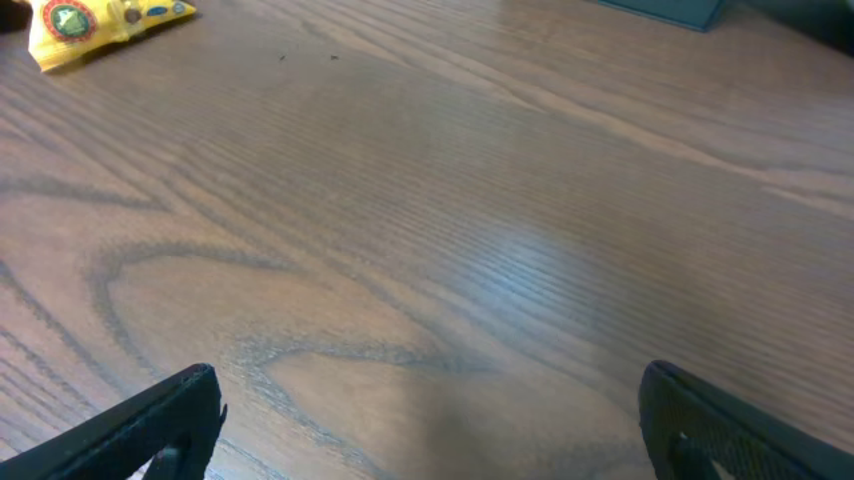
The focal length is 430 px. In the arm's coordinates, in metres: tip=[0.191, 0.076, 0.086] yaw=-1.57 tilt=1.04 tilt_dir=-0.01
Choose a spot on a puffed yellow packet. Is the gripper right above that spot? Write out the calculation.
Puffed yellow packet: pixel (78, 26)
Where the gripper would land: (417, 462)
Error right in the image ≈ -0.232 m
Error up in the image ≈ 0.254 m
Image right, in the arm's axes = (cos(yaw), sin(yaw)) = (cos(-1.57), sin(-1.57)) = (0.001, -1.000)
Image up, in the arm's axes = (-sin(yaw), cos(yaw)) = (1.000, 0.001)
Move = error right * image right + error up * image up = -0.232 * (0.001, -1.000) + 0.254 * (1.000, 0.001) = (0.254, 0.232) m
New position = tip + move = (0.191, 0.076) + (0.254, 0.232) = (0.445, 0.308) m
Length of the move = sqrt(0.254^2 + 0.232^2) = 0.344 m
Lined up (within 0.02 m)? 0.344 >= 0.02, so no
